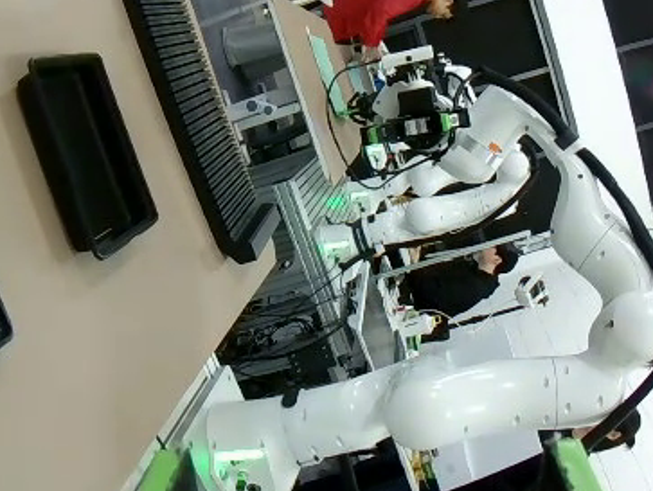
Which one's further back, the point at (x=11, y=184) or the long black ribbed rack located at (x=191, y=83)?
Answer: long black ribbed rack located at (x=191, y=83)
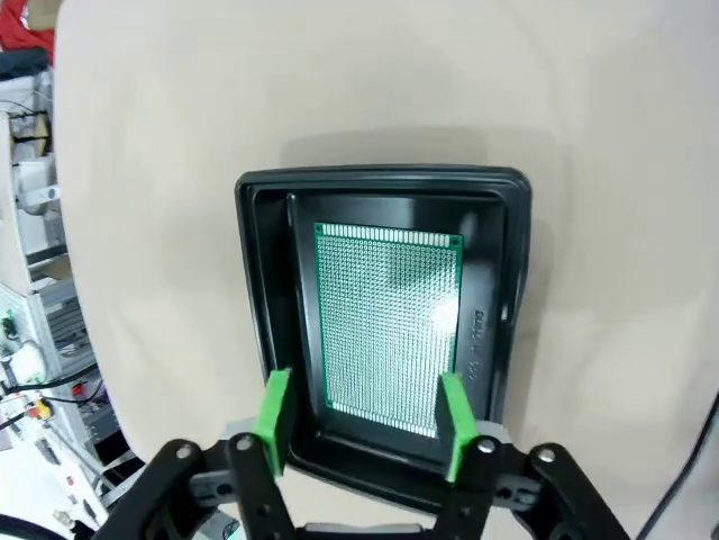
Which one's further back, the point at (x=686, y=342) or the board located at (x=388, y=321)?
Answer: board located at (x=388, y=321)
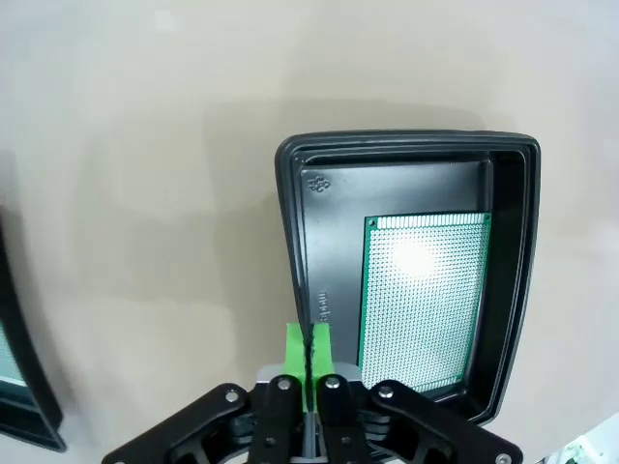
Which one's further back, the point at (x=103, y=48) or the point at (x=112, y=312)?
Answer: point at (x=112, y=312)
